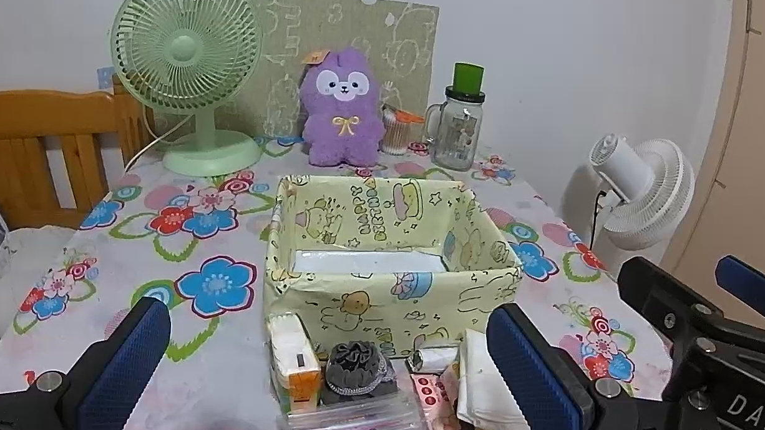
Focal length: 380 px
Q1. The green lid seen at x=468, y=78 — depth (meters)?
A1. 0.594 m

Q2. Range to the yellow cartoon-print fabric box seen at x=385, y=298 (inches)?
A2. 10.0 in

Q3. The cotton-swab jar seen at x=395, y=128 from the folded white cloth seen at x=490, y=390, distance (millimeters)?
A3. 531 mm

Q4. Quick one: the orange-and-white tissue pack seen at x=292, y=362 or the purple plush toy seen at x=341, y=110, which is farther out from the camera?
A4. the purple plush toy

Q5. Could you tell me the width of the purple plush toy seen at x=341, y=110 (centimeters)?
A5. 12.7 cm

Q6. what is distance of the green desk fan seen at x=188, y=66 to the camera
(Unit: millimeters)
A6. 468 mm

